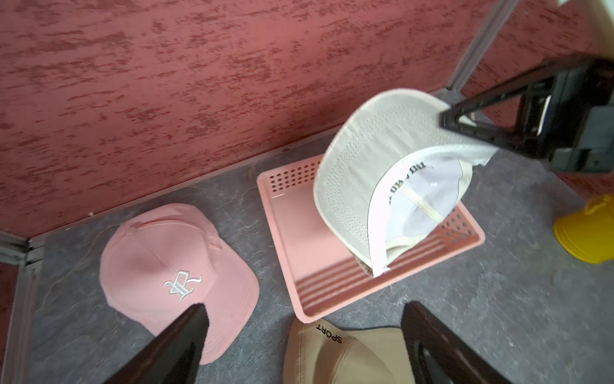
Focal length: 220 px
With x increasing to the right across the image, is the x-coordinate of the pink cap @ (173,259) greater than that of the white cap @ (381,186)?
no
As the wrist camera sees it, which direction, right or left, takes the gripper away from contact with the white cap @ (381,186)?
left
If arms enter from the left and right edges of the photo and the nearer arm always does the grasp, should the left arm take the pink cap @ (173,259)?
yes
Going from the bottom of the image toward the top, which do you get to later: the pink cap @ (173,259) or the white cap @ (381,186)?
the white cap
